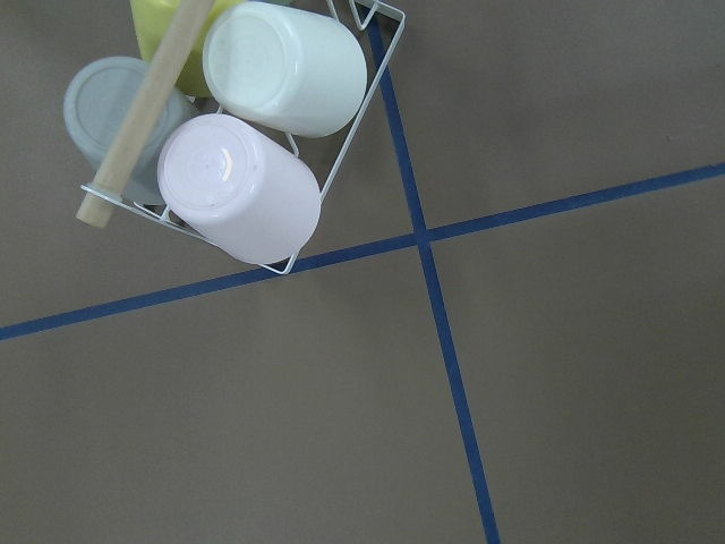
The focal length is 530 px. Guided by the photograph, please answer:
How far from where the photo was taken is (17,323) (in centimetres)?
42.4

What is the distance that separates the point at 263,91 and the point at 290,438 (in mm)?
263

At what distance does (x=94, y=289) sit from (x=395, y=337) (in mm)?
244

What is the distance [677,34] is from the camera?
0.415 metres

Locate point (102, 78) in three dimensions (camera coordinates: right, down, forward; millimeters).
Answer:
(-135, -102, 273)

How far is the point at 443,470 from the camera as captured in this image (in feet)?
1.330

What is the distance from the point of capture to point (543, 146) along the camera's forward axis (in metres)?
0.415

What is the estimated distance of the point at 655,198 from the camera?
1.344 feet

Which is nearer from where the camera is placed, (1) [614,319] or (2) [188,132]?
(2) [188,132]

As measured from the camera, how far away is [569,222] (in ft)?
1.349

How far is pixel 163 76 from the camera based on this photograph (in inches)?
10.11

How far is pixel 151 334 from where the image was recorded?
1.375 ft

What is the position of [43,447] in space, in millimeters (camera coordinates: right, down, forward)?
(-254, 137, 418)

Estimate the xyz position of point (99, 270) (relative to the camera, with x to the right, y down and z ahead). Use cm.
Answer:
(-21.2, -0.4, 42.3)

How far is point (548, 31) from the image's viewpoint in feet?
1.376

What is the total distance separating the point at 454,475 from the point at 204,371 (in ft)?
0.692

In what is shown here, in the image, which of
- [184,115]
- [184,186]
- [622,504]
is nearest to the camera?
[184,186]

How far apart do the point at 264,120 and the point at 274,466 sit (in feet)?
0.872

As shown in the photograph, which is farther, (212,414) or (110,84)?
(212,414)

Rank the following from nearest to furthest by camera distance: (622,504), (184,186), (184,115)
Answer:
(184,186) → (184,115) → (622,504)

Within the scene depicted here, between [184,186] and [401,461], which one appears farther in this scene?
[401,461]

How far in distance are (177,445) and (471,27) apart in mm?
406

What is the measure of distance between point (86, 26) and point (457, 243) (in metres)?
0.353
